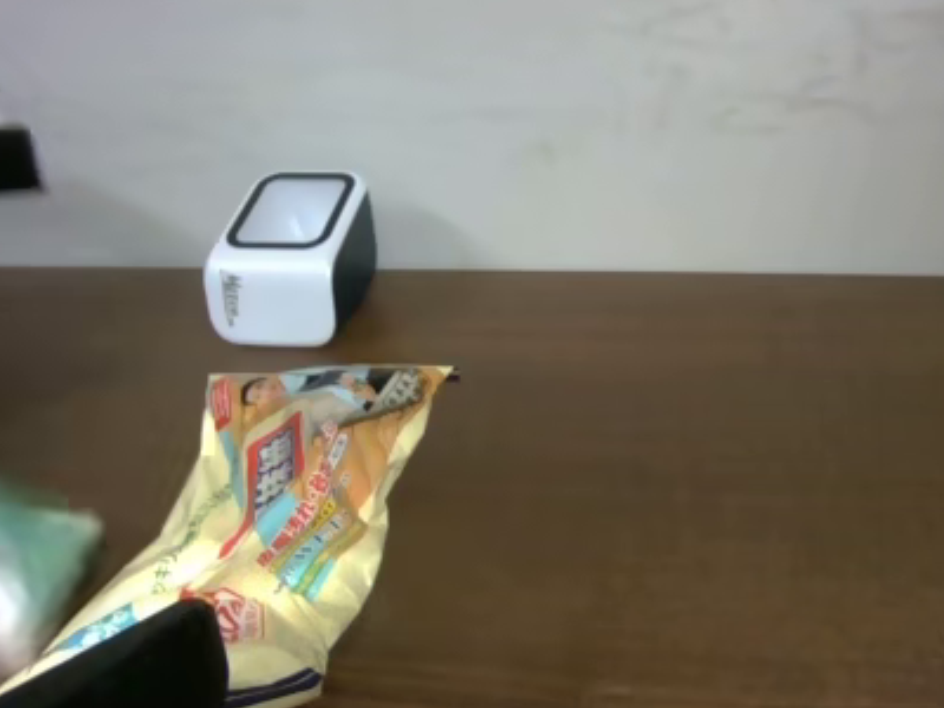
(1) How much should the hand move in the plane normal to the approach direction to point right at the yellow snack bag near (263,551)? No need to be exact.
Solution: 13 cm left, 13 cm down
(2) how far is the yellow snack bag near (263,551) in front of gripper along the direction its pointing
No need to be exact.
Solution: 18 cm
